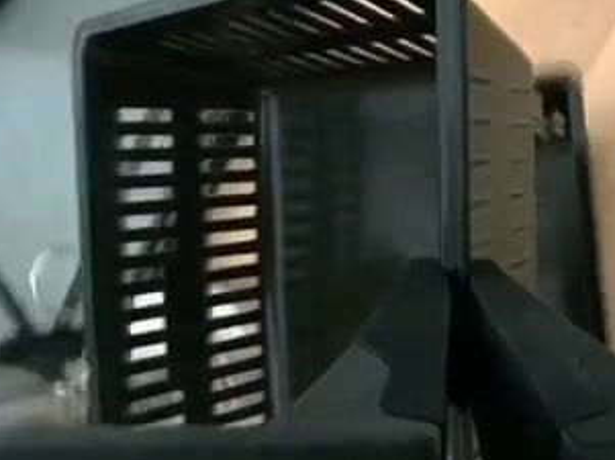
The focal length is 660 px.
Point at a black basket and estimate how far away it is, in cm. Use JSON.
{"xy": [307, 105], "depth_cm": 17.7}
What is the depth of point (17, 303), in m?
2.037
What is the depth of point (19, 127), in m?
2.121
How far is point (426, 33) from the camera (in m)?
0.135
